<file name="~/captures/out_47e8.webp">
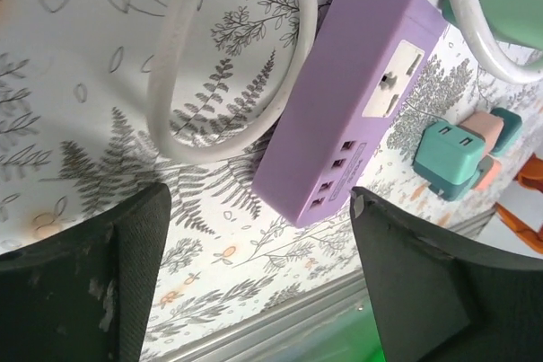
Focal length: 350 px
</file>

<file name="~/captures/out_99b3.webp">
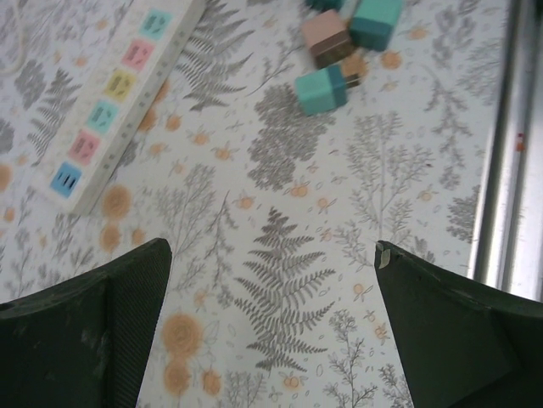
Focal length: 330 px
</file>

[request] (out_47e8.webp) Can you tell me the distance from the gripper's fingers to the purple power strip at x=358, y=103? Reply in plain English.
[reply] Around 55 mm to the purple power strip at x=358, y=103.
